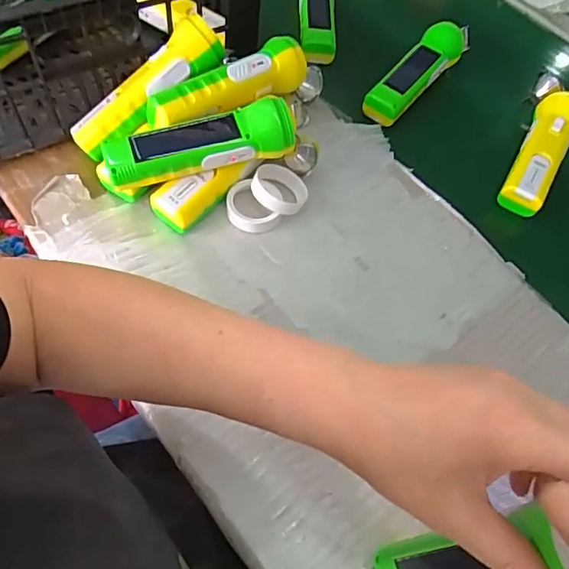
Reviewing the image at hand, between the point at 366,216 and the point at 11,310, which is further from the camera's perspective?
the point at 366,216

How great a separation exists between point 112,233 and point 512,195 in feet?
1.225

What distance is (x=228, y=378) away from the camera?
25.5cm

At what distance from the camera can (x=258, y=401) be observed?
248 millimetres

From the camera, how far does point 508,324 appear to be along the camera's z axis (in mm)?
419

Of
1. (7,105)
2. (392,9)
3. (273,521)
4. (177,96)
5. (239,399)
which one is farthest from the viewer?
(392,9)

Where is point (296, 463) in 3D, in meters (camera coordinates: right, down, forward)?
(0.008, 0.128, 0.357)

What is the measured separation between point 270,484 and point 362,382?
6.10 inches

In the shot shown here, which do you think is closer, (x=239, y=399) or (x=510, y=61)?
(x=239, y=399)

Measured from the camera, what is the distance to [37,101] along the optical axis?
1.677 feet

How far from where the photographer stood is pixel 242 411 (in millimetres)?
256

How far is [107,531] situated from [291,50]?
16.25 inches

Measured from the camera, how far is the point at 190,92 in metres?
0.432

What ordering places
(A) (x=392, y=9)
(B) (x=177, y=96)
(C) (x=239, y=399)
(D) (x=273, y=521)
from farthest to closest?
(A) (x=392, y=9) > (B) (x=177, y=96) > (D) (x=273, y=521) > (C) (x=239, y=399)

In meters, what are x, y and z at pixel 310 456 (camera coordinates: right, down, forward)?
(0.019, 0.125, 0.361)

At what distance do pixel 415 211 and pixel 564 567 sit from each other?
0.323 metres

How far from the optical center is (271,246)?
45.3 cm

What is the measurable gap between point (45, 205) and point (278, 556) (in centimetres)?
35.0

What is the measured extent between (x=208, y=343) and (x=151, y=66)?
0.995 ft

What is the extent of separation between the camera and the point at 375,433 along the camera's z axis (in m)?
0.221

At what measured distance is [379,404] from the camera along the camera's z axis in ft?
0.742

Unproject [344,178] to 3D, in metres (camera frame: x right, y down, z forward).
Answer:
(0.059, -0.103, 0.487)
